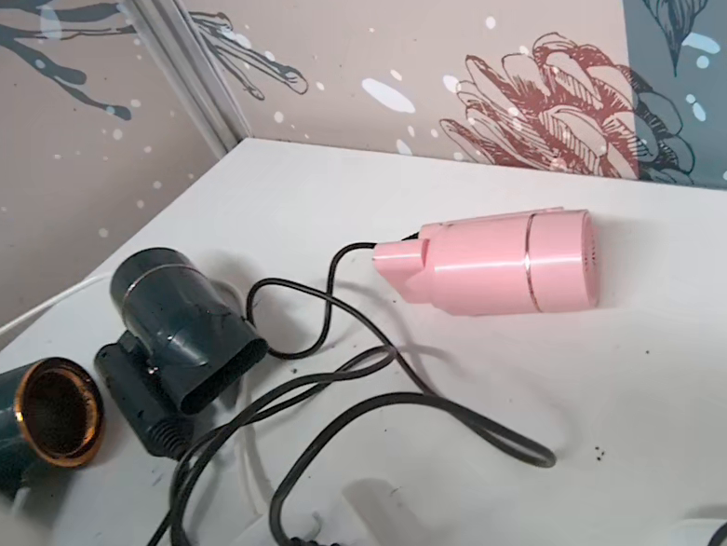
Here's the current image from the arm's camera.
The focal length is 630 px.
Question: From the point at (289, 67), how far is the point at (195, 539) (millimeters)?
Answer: ~484 mm

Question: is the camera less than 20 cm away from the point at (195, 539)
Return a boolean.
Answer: false

